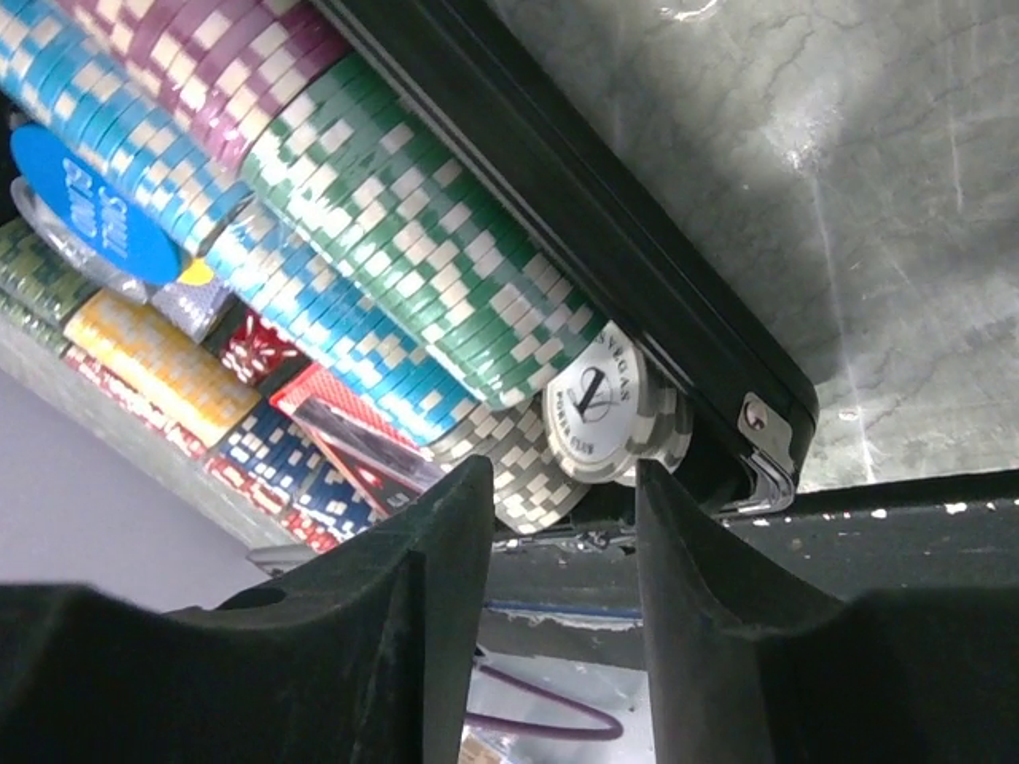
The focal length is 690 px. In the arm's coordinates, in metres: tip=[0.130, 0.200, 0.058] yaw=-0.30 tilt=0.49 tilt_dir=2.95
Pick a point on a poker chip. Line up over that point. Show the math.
Poker chip: at (118, 330)
Spot straight below the gripper: (587, 425)
Gap right in the image ≈ -0.192 m
Gap up in the image ≈ -0.060 m (measured in the arm's xy plane; from this camera angle, the point appears above the landing spot)
Image right, in the arm's axes = (cos(yaw), sin(yaw)) = (cos(-0.30), sin(-0.30)) = (0.955, -0.296)
Image up, in the arm's axes = (-sin(yaw), cos(yaw)) = (0.296, 0.955)
Move = gap right * image right + gap up * image up = -0.192 * (0.955, -0.296) + (-0.060) * (0.296, 0.955) = (-0.201, 0.000) m
New position = tip + move = (0.130, 0.200) + (-0.201, 0.000) = (-0.071, 0.200) m
Length of the move = sqrt((-0.201)^2 + 0.000^2) = 0.201 m
Lined up to begin with (within 0.02 m)? 0.201 >= 0.02, so no
